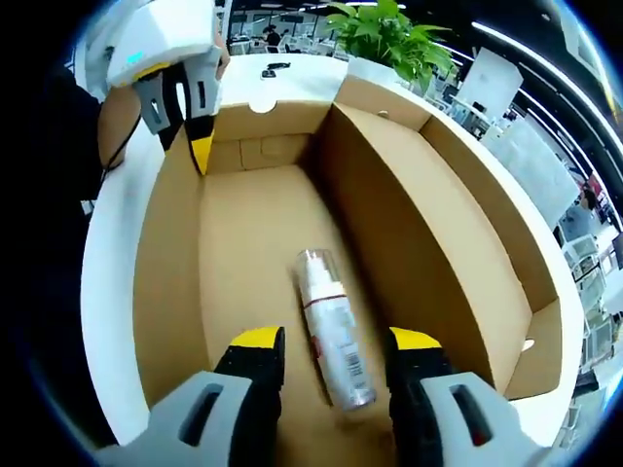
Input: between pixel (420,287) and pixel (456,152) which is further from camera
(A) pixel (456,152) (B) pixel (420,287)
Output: A
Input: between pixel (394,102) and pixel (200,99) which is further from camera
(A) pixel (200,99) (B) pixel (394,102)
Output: B
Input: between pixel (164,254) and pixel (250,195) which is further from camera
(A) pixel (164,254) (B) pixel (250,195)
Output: B
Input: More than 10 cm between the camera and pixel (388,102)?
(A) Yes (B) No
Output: A
